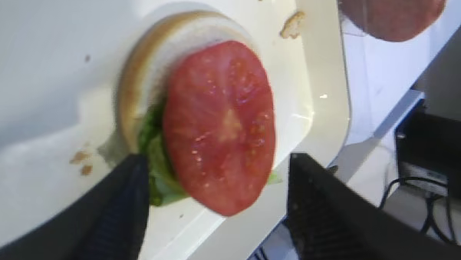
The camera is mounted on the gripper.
<question>What forward distance along the tool axis separates the fingertips from the tomato slice near x=218, y=118 (cm)?</question>
<answer>4.0cm</answer>
